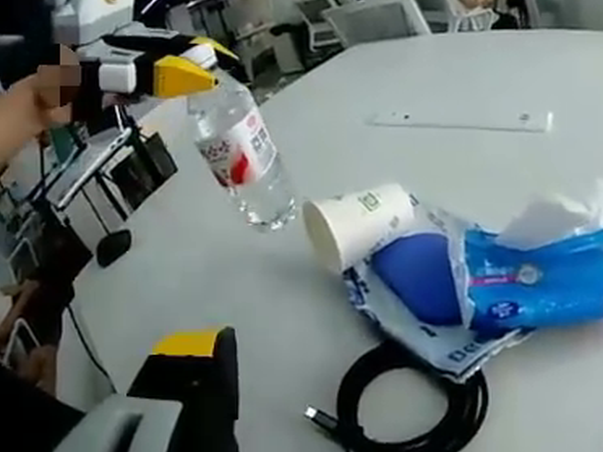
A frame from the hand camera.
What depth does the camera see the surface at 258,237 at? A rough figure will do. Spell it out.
Forty-six centimetres.
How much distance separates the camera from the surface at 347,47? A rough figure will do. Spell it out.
One hundred twenty-three centimetres.
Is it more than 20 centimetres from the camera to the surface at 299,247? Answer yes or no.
Yes.
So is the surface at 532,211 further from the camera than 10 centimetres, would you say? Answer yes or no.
Yes.
